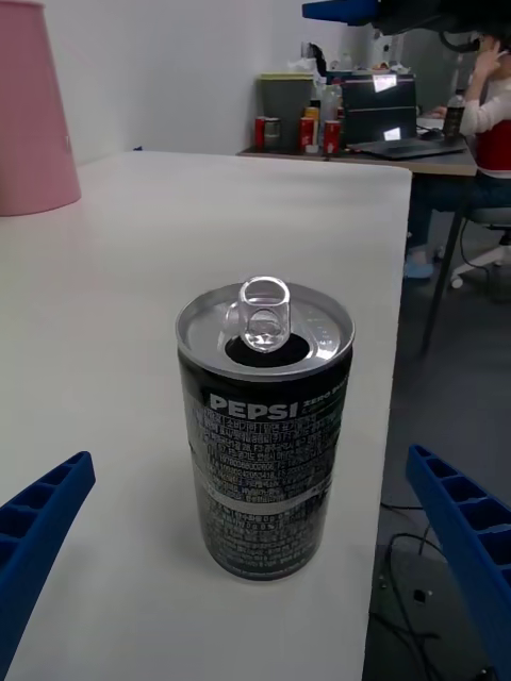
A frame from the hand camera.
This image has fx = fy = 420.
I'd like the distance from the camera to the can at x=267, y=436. about 4.5 inches
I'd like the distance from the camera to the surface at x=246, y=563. about 6.0 inches
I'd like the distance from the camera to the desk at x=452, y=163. about 56.0 inches
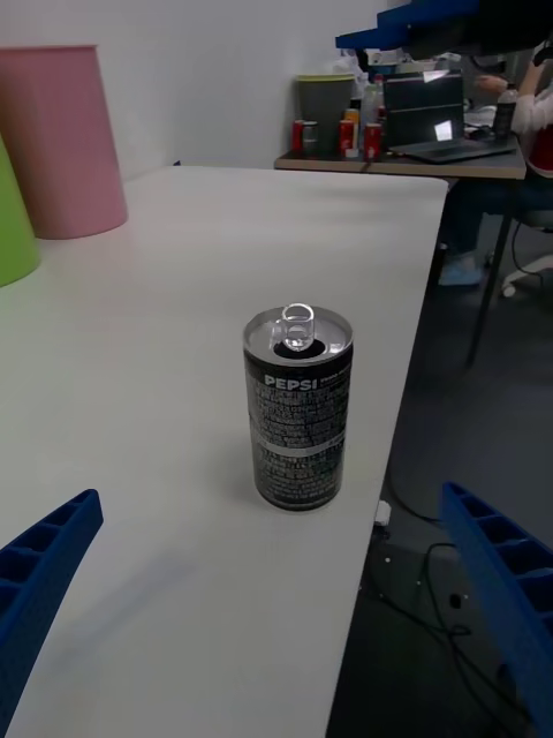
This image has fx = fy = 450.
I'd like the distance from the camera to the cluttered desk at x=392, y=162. about 59.0 inches
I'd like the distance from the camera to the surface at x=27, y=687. about 7.4 inches
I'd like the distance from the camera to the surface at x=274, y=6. about 51.2 inches
